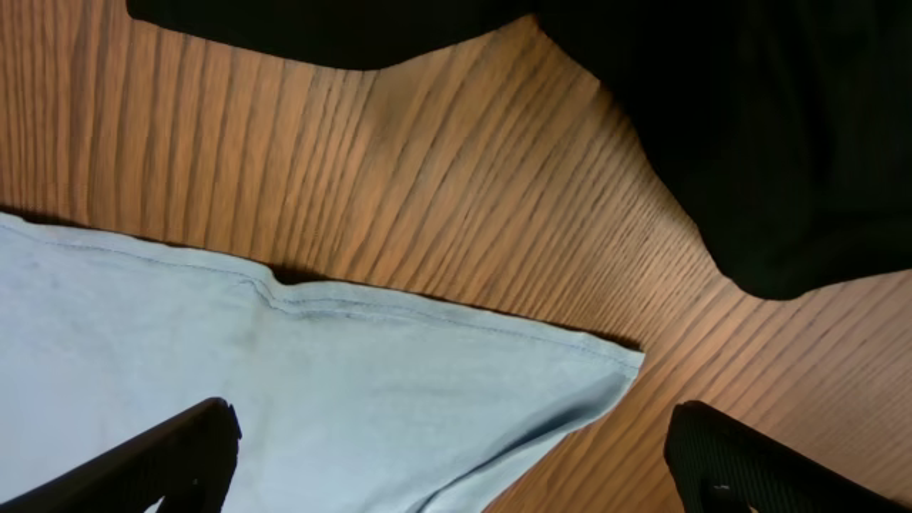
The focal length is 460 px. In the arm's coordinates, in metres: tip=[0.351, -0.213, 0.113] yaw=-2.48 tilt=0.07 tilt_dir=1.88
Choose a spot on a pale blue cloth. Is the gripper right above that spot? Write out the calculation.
Pale blue cloth: pixel (406, 396)
Going straight down, the gripper lands at: (460, 205)
Offset right in the image ~ -0.027 m
Offset up in the image ~ -0.112 m
Image right, in the arm's axes = (cos(yaw), sin(yaw)) = (cos(-2.48), sin(-2.48)) = (-0.789, -0.614)
Image up, in the arm's axes = (-sin(yaw), cos(yaw)) = (0.614, -0.789)
Move = offset right * image right + offset up * image up = -0.027 * (-0.789, -0.614) + (-0.112) * (0.614, -0.789) = (-0.047, 0.105) m
Target = tip + move = (0.351, -0.213) + (-0.047, 0.105) = (0.304, -0.108) m
Length of the move = sqrt((-0.047)**2 + 0.105**2) = 0.115 m
Lined up (within 0.02 m)? 0.115 >= 0.02, so no
